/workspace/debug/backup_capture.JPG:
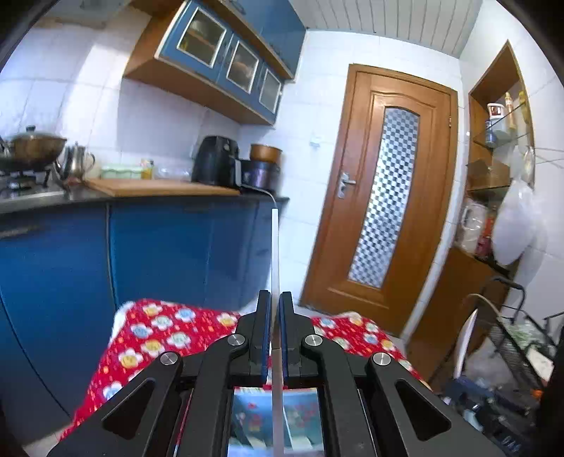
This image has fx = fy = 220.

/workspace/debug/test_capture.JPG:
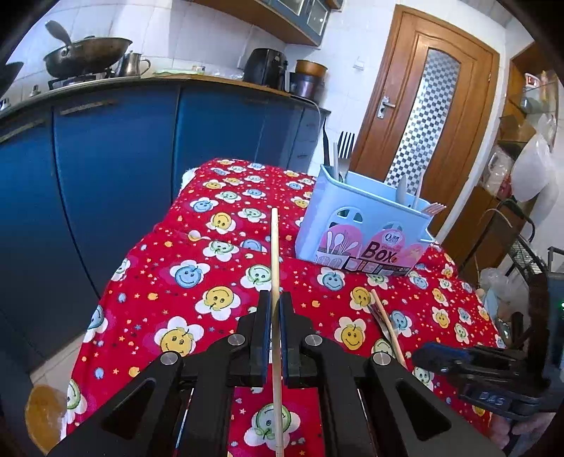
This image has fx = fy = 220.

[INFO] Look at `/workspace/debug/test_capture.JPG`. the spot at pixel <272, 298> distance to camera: 12.1 cm
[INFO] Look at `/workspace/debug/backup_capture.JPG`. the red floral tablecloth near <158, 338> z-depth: 31.6 cm
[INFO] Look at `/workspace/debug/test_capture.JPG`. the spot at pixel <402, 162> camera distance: 129.8 cm
